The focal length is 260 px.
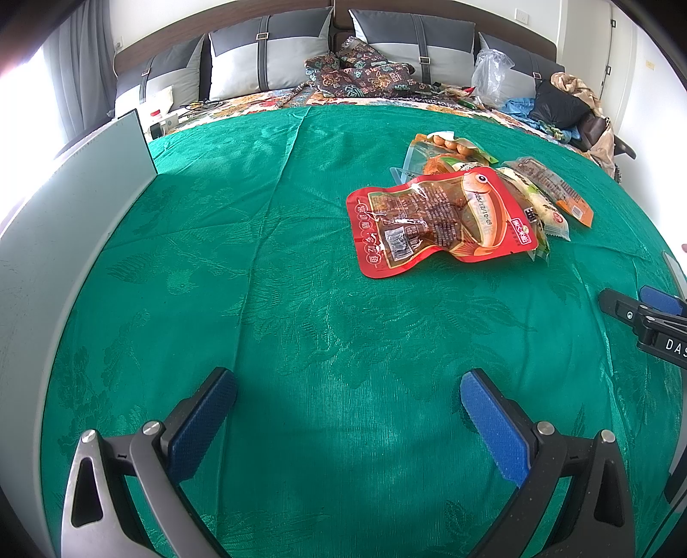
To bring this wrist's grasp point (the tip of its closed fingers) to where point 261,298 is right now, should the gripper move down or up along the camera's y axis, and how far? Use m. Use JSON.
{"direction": "up", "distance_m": 0.033}

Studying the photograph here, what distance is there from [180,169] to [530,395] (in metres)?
0.376

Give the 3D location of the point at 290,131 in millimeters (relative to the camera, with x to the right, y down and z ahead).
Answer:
(-71, -208, 283)

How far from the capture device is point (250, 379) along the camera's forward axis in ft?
0.353

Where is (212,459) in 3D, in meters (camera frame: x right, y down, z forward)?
(-0.056, 0.069, 0.085)

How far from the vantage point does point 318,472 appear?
3.36 inches

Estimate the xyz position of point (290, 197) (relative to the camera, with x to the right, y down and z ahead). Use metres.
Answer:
(-0.043, -0.074, 0.187)

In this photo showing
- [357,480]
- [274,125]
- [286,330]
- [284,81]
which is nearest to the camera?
[357,480]

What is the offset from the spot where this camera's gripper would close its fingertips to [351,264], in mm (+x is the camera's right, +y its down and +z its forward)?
(3, -52, 16)

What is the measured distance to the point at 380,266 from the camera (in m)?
0.144

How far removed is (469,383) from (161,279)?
18.4cm

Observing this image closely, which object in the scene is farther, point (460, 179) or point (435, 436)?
point (460, 179)

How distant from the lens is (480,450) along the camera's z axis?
8.7cm

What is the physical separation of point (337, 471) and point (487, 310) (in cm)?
10.8

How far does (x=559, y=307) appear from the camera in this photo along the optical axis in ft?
0.422

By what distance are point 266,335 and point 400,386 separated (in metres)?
0.066

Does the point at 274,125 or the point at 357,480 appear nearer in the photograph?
the point at 357,480

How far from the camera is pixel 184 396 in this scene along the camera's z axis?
10.0cm

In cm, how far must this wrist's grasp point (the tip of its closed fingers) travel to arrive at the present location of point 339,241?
7.3

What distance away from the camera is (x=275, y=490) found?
0.080m

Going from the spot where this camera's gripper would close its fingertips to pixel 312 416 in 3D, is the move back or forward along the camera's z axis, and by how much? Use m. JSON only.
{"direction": "back", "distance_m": 0.031}

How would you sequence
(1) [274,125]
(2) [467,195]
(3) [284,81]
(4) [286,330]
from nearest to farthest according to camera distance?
(4) [286,330] < (2) [467,195] < (1) [274,125] < (3) [284,81]

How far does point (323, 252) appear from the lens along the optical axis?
152 mm

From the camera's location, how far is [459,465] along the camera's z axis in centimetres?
8.4

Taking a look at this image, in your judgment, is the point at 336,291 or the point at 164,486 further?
the point at 336,291

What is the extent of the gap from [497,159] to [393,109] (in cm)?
20.4

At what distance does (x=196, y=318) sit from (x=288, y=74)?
1.082 metres
